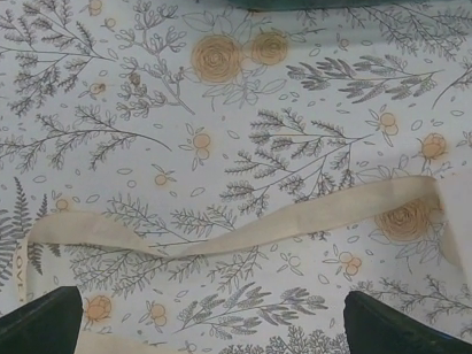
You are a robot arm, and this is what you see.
What's the rose located at (217, 53)'s width in cm? Round it.
Answer:
4
Please report the distance between the lens and the cream ribbon. Answer in cm. Round it.
Answer:
33
Estimate how far from the lens the rose located at (217, 53) is. Answer in cm. Round it.
Answer:
35
